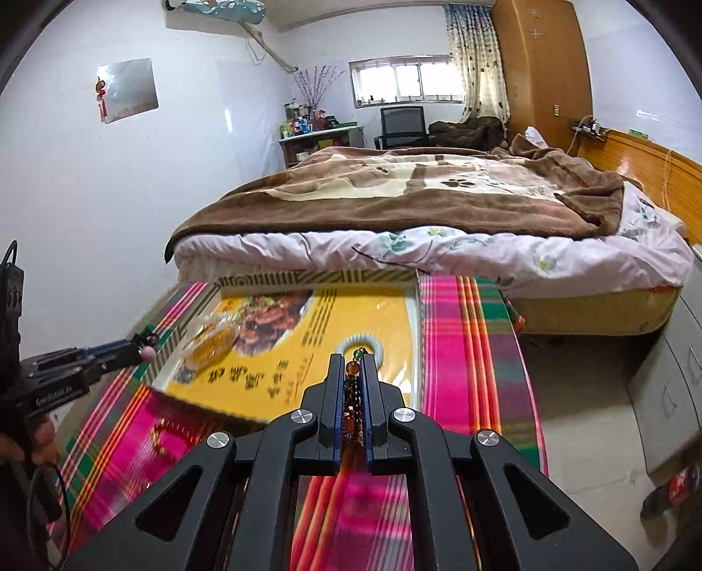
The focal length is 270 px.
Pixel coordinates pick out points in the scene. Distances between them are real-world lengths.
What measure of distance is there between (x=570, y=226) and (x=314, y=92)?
9.044 ft

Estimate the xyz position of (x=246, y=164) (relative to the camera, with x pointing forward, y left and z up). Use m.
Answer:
(1.923, 0.843, 1.067)

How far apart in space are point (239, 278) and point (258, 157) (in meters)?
2.102

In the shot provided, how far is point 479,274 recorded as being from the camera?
0.545m

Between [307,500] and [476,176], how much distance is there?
1238 millimetres

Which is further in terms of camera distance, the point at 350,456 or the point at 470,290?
the point at 470,290

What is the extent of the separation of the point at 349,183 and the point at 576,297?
87.9 cm

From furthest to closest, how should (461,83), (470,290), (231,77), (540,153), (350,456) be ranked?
(461,83)
(231,77)
(540,153)
(470,290)
(350,456)

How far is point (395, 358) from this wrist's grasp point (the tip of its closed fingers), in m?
0.163

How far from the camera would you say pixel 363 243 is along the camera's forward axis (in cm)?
63.2

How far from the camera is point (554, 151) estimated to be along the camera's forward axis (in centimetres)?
109.7

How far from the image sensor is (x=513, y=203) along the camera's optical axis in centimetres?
74.8

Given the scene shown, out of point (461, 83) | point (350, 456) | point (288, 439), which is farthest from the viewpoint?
point (461, 83)

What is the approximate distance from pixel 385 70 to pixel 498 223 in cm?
249.5

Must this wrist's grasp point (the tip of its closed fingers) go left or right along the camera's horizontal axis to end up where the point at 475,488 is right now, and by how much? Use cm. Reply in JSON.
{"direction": "right", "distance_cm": 3.5}

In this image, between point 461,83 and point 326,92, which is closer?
point 461,83

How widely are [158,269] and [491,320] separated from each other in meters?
1.636

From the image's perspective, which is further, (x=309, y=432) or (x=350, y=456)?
(x=350, y=456)

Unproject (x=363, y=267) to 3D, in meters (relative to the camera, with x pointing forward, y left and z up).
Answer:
(0.630, -0.035, 0.065)

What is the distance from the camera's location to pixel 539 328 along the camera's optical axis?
573 mm

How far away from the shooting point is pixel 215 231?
772 millimetres

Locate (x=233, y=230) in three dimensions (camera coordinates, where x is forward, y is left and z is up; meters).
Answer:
(0.768, 0.357, 0.200)

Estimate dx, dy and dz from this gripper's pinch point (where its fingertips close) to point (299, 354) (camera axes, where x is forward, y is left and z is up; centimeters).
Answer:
(17.4, 5.9, -3.2)

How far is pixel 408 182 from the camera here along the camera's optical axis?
3.214 feet

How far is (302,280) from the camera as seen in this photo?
1.303 feet

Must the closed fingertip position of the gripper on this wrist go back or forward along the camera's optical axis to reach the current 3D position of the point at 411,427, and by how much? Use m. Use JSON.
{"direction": "back", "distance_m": 0.057}

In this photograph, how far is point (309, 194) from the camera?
94.4 cm
